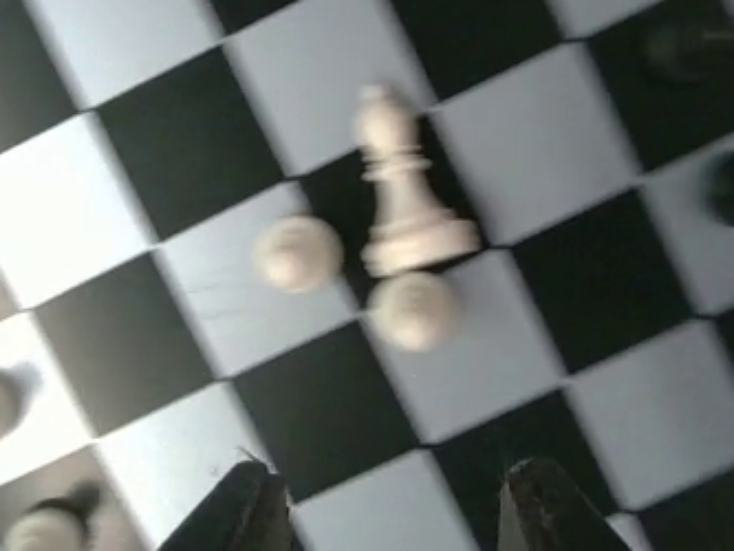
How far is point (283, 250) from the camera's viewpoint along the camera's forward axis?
175mm

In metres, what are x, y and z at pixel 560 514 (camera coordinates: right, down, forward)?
(0.017, 0.021, 0.076)

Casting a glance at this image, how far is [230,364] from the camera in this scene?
0.186m

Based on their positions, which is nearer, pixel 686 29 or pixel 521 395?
pixel 686 29

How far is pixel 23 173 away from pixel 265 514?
0.417ft

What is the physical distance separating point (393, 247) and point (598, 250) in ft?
0.142

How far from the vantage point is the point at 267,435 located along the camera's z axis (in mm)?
188

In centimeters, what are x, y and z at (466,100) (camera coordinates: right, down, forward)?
(2.0, -3.6, 17.4)

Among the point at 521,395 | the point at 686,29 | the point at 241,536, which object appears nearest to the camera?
the point at 241,536

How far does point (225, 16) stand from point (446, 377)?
0.088 metres

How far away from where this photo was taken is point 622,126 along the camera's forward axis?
0.173 metres

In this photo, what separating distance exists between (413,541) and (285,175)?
0.083m

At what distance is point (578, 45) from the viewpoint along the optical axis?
0.171 m

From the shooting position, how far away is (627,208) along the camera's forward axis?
0.176 m

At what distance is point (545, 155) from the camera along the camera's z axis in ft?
0.574

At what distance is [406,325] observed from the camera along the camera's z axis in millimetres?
173

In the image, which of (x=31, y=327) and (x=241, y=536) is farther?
(x=31, y=327)

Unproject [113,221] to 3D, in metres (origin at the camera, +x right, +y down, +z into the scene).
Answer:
(-0.053, -0.012, 0.182)

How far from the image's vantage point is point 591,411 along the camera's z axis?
0.184 metres

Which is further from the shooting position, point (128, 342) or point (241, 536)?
point (128, 342)

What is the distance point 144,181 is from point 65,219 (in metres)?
0.019

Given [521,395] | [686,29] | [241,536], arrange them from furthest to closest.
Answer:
[521,395] → [686,29] → [241,536]

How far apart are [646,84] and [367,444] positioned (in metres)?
0.095
